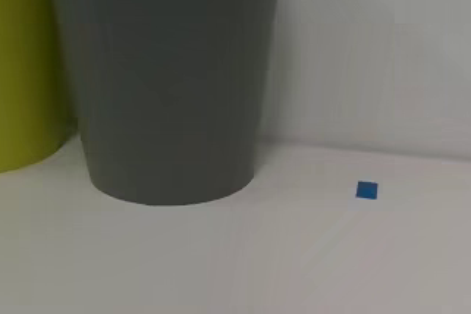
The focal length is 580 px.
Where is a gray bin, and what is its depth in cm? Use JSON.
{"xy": [166, 46], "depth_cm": 42.7}
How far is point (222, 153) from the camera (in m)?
0.492
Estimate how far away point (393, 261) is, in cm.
43.0
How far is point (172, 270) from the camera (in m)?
0.403
